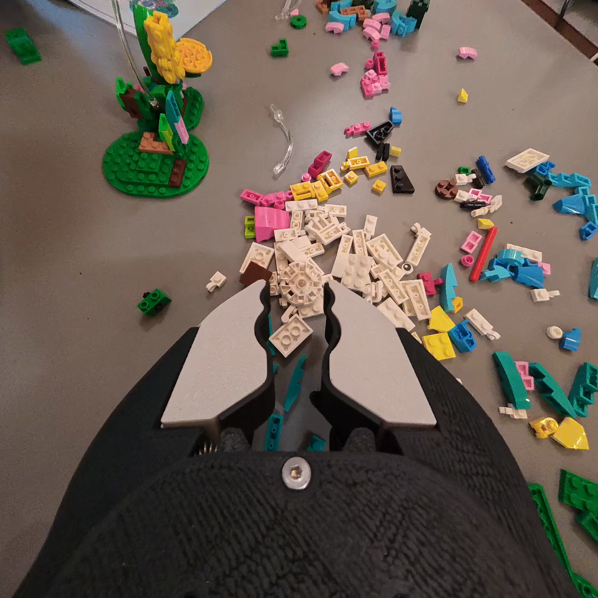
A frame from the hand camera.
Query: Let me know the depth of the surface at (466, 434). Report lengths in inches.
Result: 2.4 inches
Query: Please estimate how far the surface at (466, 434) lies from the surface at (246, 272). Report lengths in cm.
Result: 13.8 centimetres
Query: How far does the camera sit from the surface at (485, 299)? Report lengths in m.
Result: 0.170 metres
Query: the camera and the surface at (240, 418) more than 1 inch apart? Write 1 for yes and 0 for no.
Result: 1
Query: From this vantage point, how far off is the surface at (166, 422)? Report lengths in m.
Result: 0.063 metres
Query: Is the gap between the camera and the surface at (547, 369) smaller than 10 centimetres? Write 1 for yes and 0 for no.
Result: 0
